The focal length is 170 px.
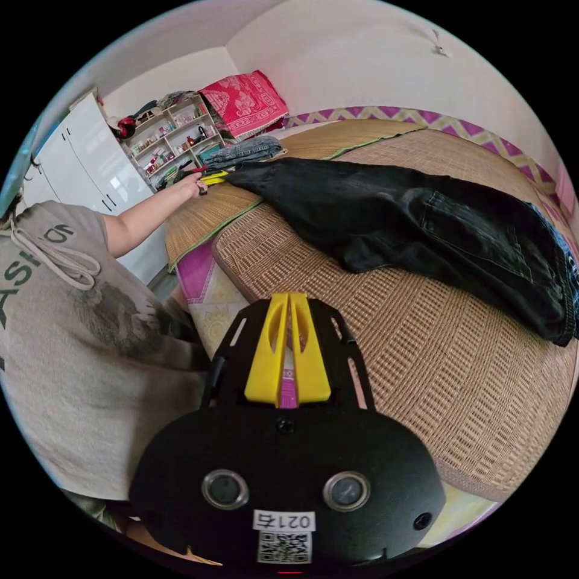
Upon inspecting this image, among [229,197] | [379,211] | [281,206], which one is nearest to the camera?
[379,211]

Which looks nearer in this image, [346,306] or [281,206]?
[346,306]

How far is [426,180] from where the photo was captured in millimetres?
333

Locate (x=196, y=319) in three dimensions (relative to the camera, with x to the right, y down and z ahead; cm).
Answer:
(-23.0, 5.1, 37.6)

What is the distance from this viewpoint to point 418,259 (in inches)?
9.41

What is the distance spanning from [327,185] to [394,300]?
41.5cm

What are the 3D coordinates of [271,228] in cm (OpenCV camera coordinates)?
(-5.8, -19.4, 45.3)

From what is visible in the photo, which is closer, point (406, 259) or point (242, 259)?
point (406, 259)

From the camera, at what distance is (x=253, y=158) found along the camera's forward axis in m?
0.865

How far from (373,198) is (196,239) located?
1.869 ft

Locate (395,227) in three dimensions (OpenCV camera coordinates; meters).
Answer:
(0.201, -0.138, 0.280)

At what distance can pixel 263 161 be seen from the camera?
0.889m

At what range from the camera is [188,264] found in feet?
1.679

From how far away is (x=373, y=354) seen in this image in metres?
0.223

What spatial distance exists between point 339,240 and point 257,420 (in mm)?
327

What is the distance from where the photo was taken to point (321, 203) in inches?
16.03

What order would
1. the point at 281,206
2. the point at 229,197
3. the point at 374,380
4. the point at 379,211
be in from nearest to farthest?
the point at 374,380
the point at 379,211
the point at 281,206
the point at 229,197

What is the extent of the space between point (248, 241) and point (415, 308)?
1.390 ft

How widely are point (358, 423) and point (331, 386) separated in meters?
0.020

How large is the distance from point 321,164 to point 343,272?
0.561 meters

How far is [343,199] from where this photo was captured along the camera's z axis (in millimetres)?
388

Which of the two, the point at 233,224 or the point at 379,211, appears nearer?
the point at 379,211

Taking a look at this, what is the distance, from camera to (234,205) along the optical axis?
0.604m
